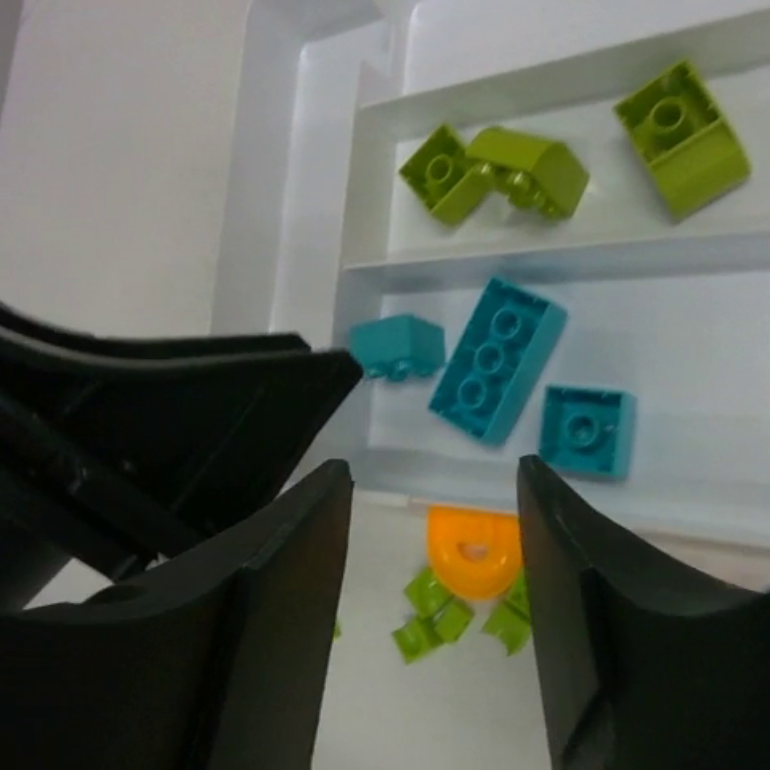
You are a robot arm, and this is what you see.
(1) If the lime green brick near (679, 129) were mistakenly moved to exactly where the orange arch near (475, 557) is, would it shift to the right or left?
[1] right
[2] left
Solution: 2
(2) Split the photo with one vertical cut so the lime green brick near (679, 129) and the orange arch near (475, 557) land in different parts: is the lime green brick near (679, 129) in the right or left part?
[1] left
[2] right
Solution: 2
